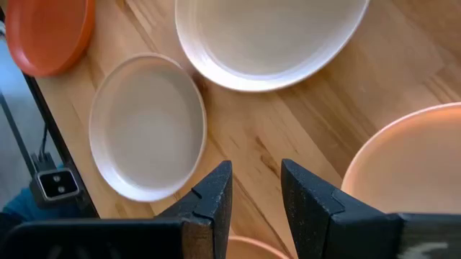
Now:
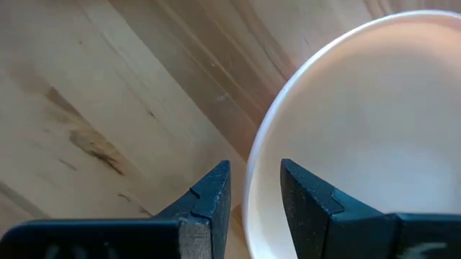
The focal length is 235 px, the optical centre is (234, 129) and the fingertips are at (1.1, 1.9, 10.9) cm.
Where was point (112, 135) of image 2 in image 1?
[277, 159]
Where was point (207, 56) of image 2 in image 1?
[325, 125]
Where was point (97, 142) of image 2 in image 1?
[271, 162]
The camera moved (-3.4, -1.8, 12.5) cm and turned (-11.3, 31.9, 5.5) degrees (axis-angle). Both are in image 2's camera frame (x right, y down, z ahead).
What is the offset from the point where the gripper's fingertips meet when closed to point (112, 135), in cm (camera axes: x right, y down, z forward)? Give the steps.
In image 1: (277, 159)
Lens distortion: small
Without the rotation = (277, 159) rotated by (11.3, -31.9, -5.5) degrees = (142, 114)
Parallax in x = 142 - 112 = 30 px
Pixels from centre = 142 - 234 = -92 px
Depth = (focal length · move right - pixels from centre · move ahead) / parallax = (235 · (-3.4) - (-92) · 12.5) / 30 = (-799 - (-1150)) / 30 = 351 / 30 = 11.7 cm
Right of the camera = (x - centre x) · depth / focal length = (112 - 234) · 11.7 / 235 = -6.1 cm
Down from the camera = (y - centre y) · depth / focal length = (135 - 129) · 11.7 / 235 = 0.3 cm
Offset = (right, down, depth) - fingertips = (-6.1, 0.3, 11.7) - (1.1, 1.9, 10.9) = (-7.2, -1.6, 0.8) cm
Is that point where the fingertips would close? no
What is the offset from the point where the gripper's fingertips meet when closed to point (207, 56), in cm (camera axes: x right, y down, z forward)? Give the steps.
In image 1: (325, 125)
Lens distortion: small
Without the rotation = (325, 125) rotated by (11.3, -31.9, -5.5) degrees = (187, 76)
Parallax in x = 187 - 207 = -20 px
Pixels from centre = 187 - 234 = -47 px
Depth = (focal length · move right - pixels from centre · move ahead) / parallax = (235 · (-3.4) - (-47) · 12.5) / (-20) = (-799 - (-587.5)) / (-20) = -211.5 / (-20) = 10.6 cm
Right of the camera = (x - centre x) · depth / focal length = (207 - 234) · 10.6 / 235 = -1.2 cm
Down from the camera = (y - centre y) · depth / focal length = (56 - 129) · 10.6 / 235 = -3.3 cm
Offset = (right, down, depth) - fingertips = (-1.2, -3.3, 10.6) - (1.1, 1.9, 10.9) = (-2.3, -5.2, -0.3) cm
Is that point where the fingertips would close? no
